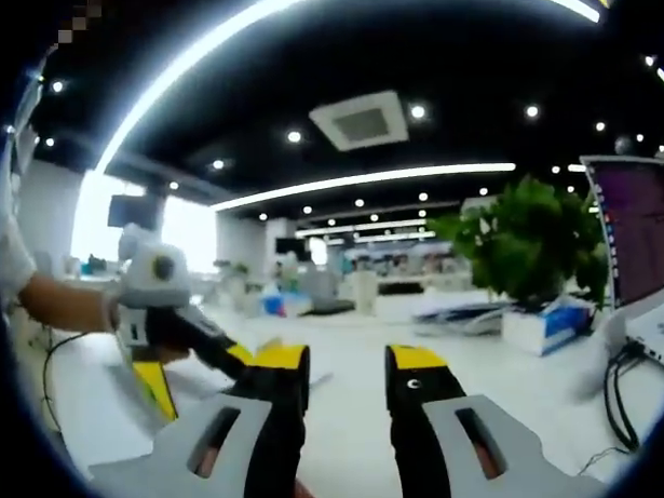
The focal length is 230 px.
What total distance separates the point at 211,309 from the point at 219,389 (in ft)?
2.011

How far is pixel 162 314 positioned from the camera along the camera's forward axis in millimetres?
175

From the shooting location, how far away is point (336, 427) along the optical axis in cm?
14.8

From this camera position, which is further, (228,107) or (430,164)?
(430,164)

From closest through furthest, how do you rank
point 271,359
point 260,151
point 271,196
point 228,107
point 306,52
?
point 271,359 < point 306,52 < point 228,107 < point 260,151 < point 271,196

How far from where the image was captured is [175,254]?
186mm

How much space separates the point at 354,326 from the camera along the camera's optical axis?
0.522 meters

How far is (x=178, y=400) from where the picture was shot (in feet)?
0.506

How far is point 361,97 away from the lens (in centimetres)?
202.9

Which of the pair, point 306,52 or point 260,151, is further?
point 260,151

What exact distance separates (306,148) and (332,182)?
3.530 ft

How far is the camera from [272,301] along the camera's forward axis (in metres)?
0.657

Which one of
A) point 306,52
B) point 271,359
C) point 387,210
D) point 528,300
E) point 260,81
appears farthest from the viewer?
point 387,210

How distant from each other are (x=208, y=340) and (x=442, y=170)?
443.5 centimetres

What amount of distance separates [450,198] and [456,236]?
558.0 cm

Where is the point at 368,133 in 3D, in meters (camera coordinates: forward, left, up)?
(2.664, -0.461, 1.484)

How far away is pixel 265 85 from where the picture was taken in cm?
201.8

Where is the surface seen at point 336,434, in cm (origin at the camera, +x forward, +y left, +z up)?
(13.7, -0.1, -14.7)

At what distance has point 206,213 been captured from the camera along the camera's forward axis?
502.3cm

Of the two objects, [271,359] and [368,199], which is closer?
[271,359]

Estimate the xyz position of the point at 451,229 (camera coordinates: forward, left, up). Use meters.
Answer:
(0.408, -0.235, 0.037)

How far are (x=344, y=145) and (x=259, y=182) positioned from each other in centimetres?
231.7

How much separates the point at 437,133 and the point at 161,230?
5389 millimetres
